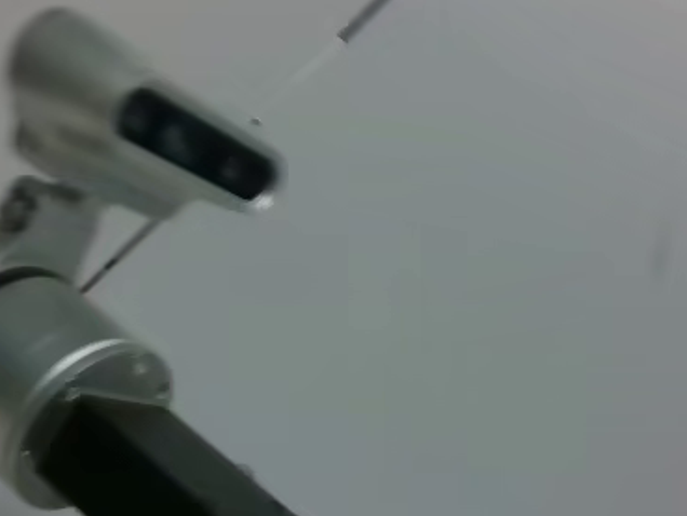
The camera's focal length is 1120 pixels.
Would the surface at (157, 336) be more than 41 cm from the camera in this shot? Yes or no?
=> Yes.
Is it more than 70 cm from the camera to the surface at (213, 122)? Yes or no?
=> No.
What depth would a depth sensor at the camera report for the surface at (609, 183)? Tell me briefly.
=> It's roughly 72.3 cm from the lens.
What's the camera-distance offset of the surface at (518, 228) beyond the surface at (200, 190)? Tell me briefly.
=> About 35.4 cm further away.
nearer the camera? the surface at (118, 54) or the surface at (410, 60)
Tell me briefly.
=> It looks like the surface at (118, 54) is nearer.
